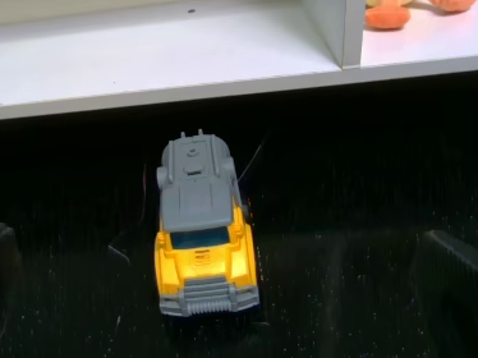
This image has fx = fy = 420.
In the pointing direction, the distance still to close between the jaws and the toy truck is 10.8 centimeters.
